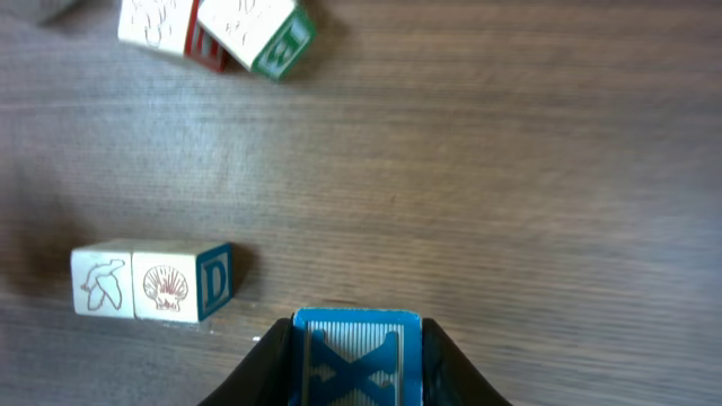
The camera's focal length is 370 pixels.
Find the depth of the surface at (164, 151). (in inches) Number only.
7

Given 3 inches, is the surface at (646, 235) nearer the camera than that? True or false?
false

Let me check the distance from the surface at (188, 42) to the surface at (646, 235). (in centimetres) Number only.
20

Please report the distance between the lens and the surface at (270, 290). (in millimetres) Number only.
179

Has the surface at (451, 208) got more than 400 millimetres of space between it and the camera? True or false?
false

